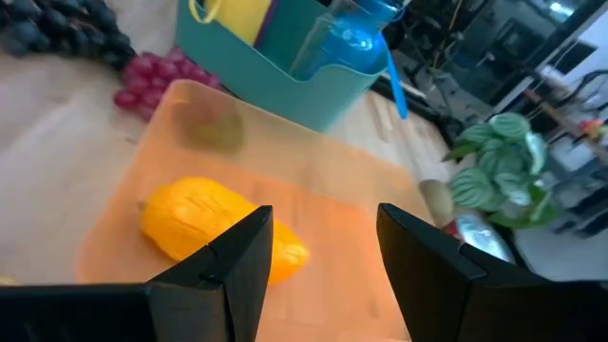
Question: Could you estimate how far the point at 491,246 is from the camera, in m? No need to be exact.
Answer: Approximately 0.39 metres.

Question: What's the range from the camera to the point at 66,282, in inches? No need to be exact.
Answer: I'd say 7 inches.

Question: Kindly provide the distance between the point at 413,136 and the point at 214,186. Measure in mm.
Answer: I'd say 490 millimetres.

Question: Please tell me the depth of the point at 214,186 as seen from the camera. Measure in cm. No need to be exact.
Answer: Depth: 22 centimetres.

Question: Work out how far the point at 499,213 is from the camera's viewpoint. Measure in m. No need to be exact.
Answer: Roughly 0.47 metres from the viewpoint.

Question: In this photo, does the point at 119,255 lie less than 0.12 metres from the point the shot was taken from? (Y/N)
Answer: N.

